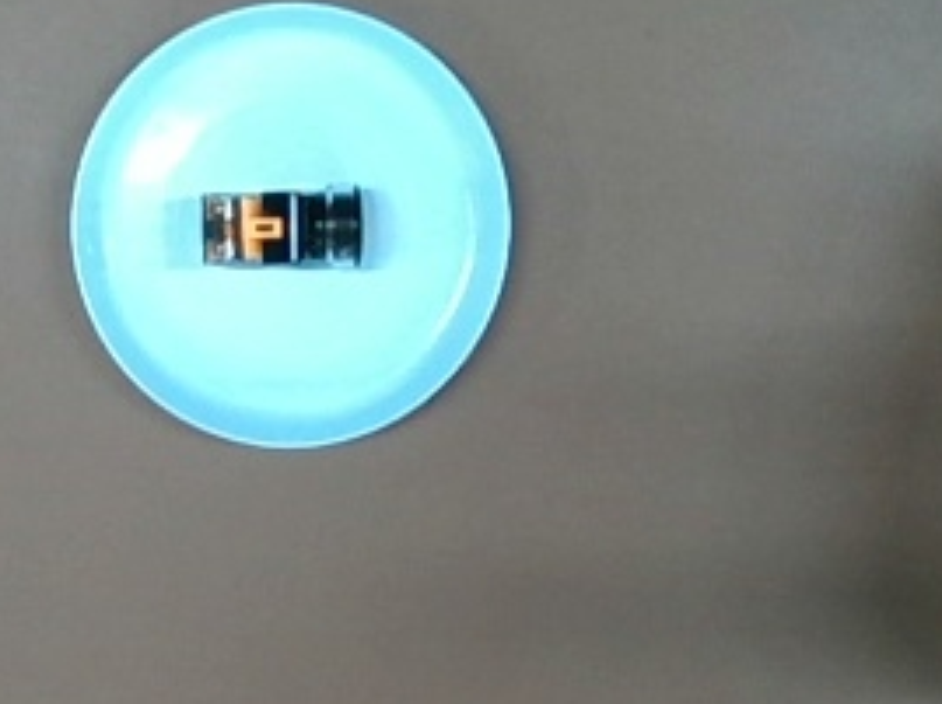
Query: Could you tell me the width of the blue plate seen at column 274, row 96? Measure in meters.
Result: Roughly 0.186 meters.
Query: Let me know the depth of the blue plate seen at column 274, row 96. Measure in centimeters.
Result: About 57.6 centimeters from the camera.
